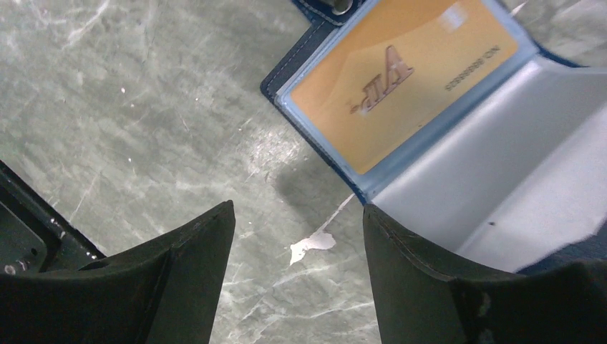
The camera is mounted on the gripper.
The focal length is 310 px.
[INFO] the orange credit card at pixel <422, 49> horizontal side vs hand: Right.
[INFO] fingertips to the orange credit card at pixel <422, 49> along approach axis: 0.05 m.
